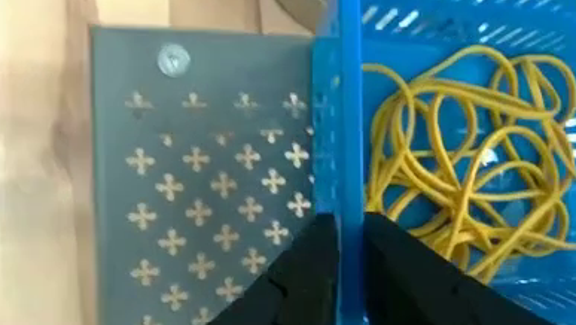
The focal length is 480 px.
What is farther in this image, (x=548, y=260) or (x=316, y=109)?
(x=548, y=260)

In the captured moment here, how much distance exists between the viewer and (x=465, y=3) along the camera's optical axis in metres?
0.161

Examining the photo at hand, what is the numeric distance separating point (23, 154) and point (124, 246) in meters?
0.148

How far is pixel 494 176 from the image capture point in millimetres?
186

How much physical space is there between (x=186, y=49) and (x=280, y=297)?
100 mm

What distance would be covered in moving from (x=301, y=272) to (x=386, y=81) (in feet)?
0.397

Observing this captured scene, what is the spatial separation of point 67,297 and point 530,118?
0.239 metres

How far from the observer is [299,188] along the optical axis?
15.8cm

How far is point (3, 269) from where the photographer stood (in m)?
0.250

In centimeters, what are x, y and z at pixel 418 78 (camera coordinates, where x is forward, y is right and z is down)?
(18.4, 5.0, -3.2)

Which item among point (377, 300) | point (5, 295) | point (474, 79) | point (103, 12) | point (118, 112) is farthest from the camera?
point (103, 12)

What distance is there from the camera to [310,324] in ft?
0.204

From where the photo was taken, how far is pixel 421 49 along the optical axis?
0.190 m

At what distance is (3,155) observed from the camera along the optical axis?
0.253 metres

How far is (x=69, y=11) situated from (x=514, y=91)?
0.750 feet

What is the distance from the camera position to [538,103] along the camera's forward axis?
194mm

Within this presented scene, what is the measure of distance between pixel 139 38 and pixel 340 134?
0.073 m

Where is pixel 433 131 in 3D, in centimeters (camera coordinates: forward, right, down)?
(17.7, 5.4, -1.1)

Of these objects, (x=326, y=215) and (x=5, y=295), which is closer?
(x=326, y=215)

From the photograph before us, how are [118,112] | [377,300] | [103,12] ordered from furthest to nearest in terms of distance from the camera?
[103,12]
[118,112]
[377,300]

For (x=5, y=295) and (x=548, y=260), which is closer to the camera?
(x=548, y=260)

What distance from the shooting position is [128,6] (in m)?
0.276

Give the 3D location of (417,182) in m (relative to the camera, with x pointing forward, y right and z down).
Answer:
(0.172, 0.046, 0.007)
